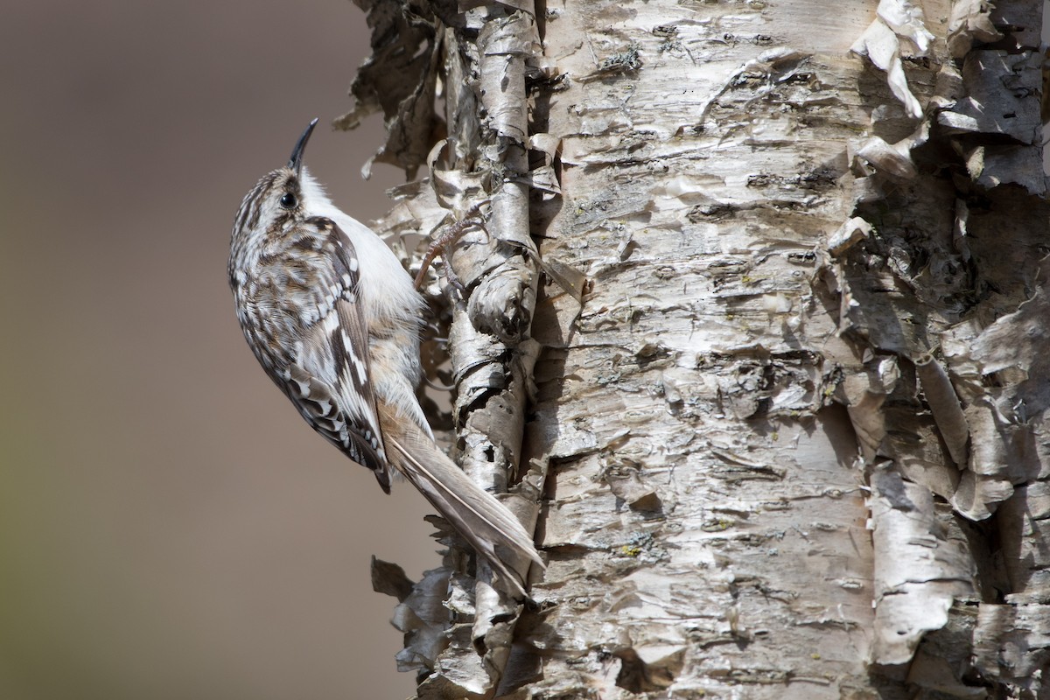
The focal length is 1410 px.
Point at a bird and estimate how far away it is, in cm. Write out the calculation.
Location: (353, 350)
Endpoints: (253, 190), (514, 593)
Span in pixels = sqrt((514 - 253)**2 + (593 - 190)**2) = 480 px
Actual span ~ 11.4 cm
Depth = focal length * actual span / span in pixels = 1410 * 11.4 / 480 = 33.5 cm
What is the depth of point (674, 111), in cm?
24.8
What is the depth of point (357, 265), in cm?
34.4
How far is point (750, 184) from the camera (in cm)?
24.1
